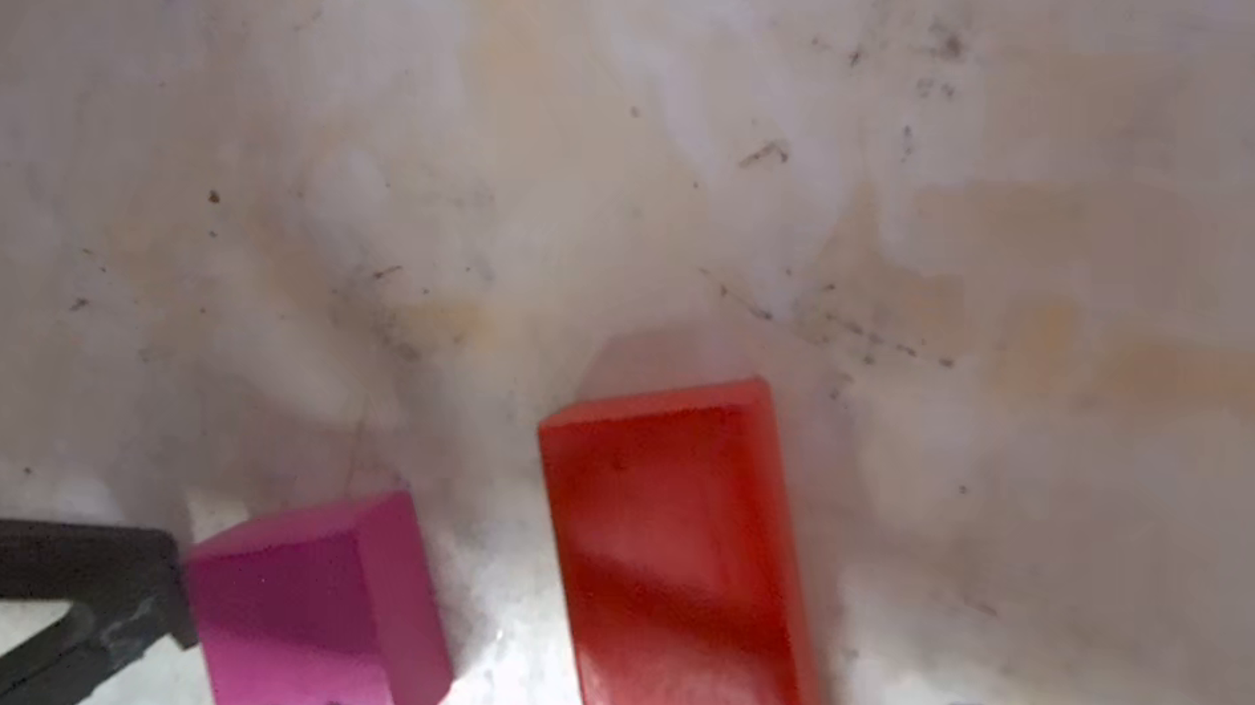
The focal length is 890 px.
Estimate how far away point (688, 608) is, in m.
0.113
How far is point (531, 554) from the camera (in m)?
0.134
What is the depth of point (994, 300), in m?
0.114
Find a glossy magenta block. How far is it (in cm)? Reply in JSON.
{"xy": [316, 619], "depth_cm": 12.8}
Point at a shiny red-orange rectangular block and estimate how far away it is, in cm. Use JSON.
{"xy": [687, 647], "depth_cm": 11.3}
